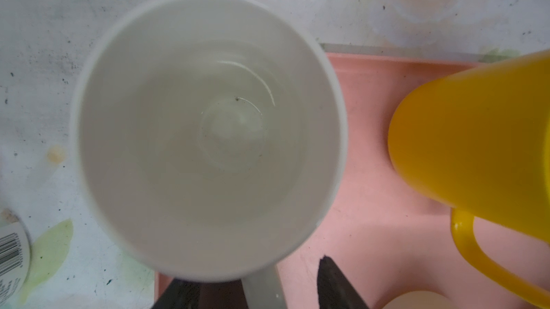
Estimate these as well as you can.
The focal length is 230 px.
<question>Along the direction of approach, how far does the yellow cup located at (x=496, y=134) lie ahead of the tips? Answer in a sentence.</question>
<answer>The approach-axis offset between the TCP and the yellow cup located at (x=496, y=134) is 2.2 cm.</answer>
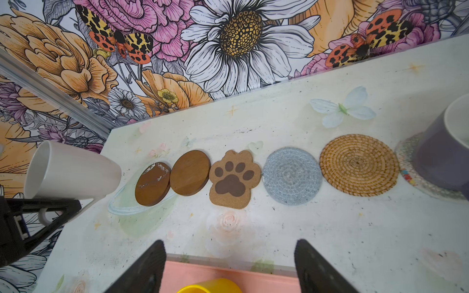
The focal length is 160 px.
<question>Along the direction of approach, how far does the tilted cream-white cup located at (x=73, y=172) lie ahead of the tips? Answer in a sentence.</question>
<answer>The approach-axis offset between the TCP and the tilted cream-white cup located at (x=73, y=172) is 14.1 cm.</answer>
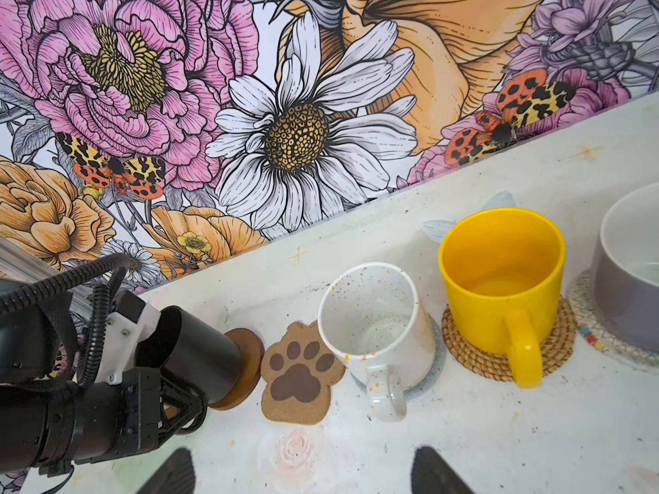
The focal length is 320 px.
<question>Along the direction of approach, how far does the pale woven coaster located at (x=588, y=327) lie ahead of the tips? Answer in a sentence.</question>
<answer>The approach-axis offset between the TCP and the pale woven coaster located at (x=588, y=327) is 16.1 cm.</answer>
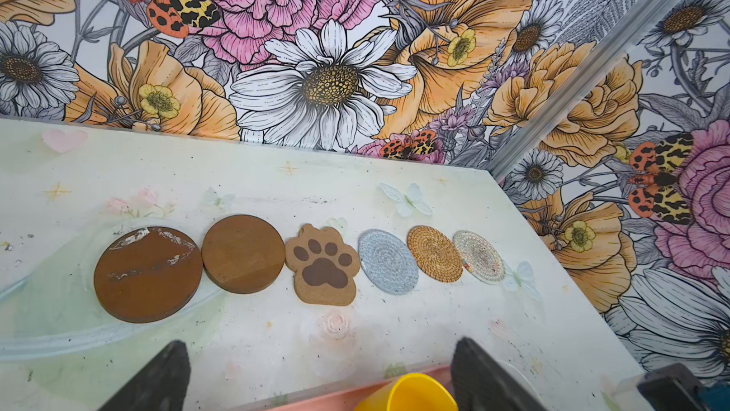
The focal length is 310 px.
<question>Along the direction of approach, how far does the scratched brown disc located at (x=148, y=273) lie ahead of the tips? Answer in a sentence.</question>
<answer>The approach-axis offset between the TCP and the scratched brown disc located at (x=148, y=273) is 20.9 cm.</answer>
